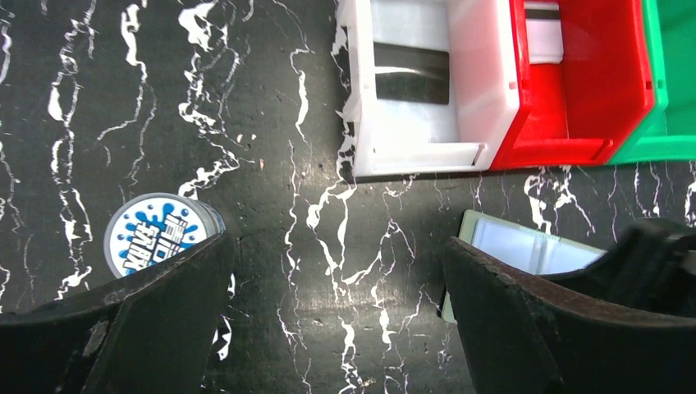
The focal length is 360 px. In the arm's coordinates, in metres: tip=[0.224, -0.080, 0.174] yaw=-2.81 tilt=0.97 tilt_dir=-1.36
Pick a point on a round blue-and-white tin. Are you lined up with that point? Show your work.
Round blue-and-white tin: pixel (162, 222)
Where the gripper would land if lowered vertically: (305, 236)
Gap right in the image: about -0.097 m
Gap up in the image: about 0.010 m
Image right, in the arm's axes = (cos(yaw), sin(yaw)) = (cos(-2.81), sin(-2.81)) = (-0.946, -0.326)
Image up, in the arm's axes = (-sin(yaw), cos(yaw)) = (0.326, -0.946)
Move = gap right * image right + gap up * image up = -0.097 * (-0.946, -0.326) + 0.010 * (0.326, -0.946) = (0.095, 0.022) m
Goal = tip + move = (0.224, -0.080) + (0.095, 0.022) = (0.319, -0.058) m
Distance to move = sqrt(0.095^2 + 0.022^2) = 0.098 m
Lined up (within 0.02 m)? 0.098 >= 0.02, so no
